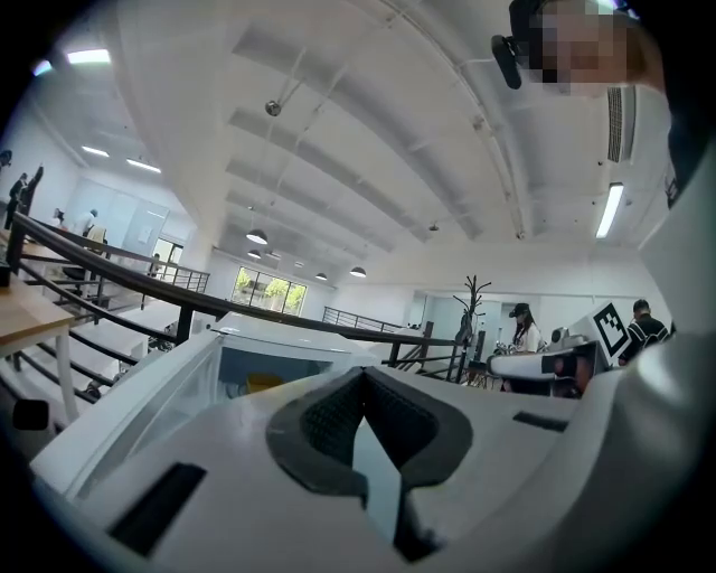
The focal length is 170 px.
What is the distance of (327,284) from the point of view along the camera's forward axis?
5966 mm

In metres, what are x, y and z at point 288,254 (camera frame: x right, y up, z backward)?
(-2.534, 1.089, -5.696)

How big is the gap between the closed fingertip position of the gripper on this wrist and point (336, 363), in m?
0.377

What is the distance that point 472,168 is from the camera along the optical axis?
7.018 feet

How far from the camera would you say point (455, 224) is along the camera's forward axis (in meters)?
3.590

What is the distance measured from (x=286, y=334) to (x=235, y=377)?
0.252 meters

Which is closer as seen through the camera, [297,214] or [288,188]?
[288,188]

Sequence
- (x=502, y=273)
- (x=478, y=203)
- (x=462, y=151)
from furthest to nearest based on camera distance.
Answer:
(x=502, y=273) > (x=478, y=203) > (x=462, y=151)

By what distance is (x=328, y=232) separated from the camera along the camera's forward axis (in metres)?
5.308

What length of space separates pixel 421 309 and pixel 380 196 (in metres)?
3.582

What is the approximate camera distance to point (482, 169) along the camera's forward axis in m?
2.067

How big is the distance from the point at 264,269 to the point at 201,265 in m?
2.081

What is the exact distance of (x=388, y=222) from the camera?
171.25 inches

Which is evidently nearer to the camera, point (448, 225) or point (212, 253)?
point (448, 225)

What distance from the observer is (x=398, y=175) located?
2.864 metres

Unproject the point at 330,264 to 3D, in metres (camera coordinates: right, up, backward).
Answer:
(-1.076, 0.766, -6.204)

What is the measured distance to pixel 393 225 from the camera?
4442 millimetres

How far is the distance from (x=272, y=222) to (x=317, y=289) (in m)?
2.691

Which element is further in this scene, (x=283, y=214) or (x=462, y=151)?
(x=283, y=214)

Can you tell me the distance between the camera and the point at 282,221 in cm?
458.4

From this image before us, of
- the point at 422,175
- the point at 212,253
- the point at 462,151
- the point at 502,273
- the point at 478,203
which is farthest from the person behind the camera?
the point at 212,253

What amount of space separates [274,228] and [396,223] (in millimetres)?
3827

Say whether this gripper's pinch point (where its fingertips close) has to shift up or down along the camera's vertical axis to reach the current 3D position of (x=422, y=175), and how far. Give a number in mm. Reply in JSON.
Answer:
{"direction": "up", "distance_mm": 1920}

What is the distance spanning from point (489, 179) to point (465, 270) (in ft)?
7.813

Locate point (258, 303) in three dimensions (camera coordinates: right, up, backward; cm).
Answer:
(-325.8, -60.4, -500.8)

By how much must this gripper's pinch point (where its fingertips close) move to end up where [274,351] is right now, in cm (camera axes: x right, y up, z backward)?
(-20.6, -10.3, -24.7)

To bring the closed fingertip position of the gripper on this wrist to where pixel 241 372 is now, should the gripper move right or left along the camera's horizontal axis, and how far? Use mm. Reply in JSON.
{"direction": "left", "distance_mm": 428}
